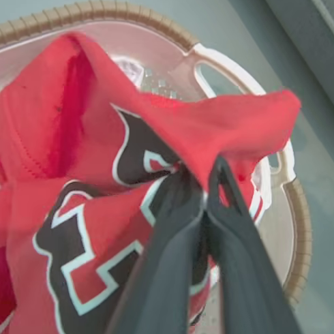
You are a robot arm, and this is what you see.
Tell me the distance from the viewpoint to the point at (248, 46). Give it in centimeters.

44.7

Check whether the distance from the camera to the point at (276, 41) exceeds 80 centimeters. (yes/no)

no

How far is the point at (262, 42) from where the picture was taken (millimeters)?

457

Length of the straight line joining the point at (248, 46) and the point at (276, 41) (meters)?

0.054

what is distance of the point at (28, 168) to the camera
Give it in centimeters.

17.1

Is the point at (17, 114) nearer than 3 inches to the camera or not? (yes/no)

no

